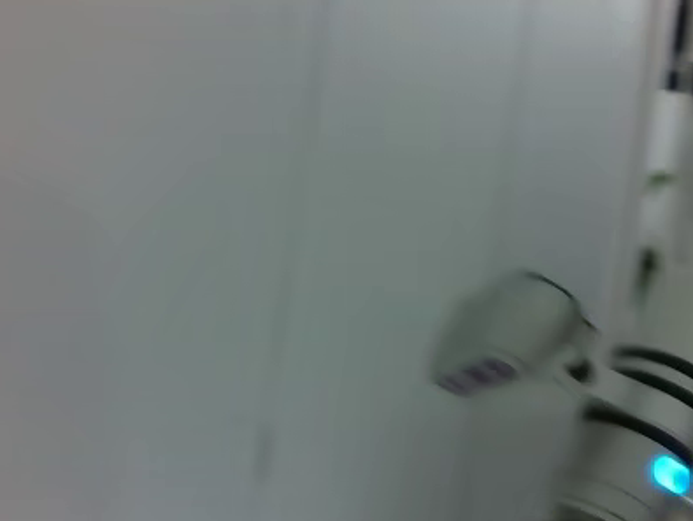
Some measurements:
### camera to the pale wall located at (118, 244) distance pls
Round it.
about 64 cm

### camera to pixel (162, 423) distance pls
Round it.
about 69 cm

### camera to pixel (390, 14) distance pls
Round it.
about 90 cm

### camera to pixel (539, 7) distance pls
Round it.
about 117 cm

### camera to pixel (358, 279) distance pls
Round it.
about 89 cm

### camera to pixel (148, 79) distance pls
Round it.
about 66 cm

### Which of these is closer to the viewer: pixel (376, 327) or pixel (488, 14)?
pixel (376, 327)

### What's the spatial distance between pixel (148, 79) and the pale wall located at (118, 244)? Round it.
about 10 cm

